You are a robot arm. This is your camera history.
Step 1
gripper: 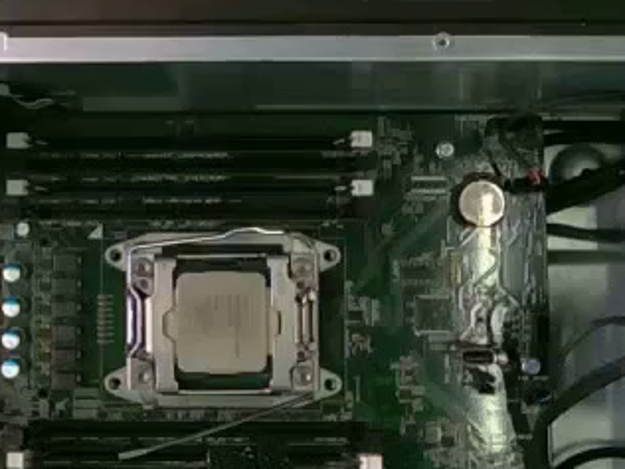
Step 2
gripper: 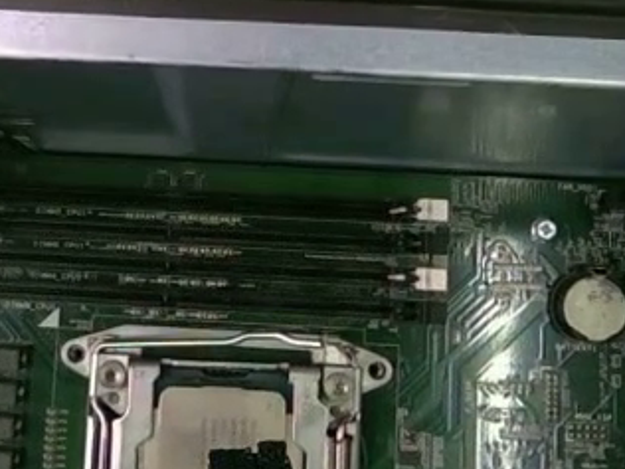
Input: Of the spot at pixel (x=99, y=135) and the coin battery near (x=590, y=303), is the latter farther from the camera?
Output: yes
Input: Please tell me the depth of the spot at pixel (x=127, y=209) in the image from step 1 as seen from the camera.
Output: That's 33.7 cm.
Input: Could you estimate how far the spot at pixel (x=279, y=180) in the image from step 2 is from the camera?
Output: 25.1 cm or so.
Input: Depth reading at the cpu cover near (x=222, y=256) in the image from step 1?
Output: 33.9 cm.
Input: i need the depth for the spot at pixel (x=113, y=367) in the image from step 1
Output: Estimated at 33.7 cm.
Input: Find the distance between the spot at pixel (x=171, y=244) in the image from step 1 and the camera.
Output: Depth: 33.8 cm.
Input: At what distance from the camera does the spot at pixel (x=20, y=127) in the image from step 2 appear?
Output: It's about 21.6 cm away.
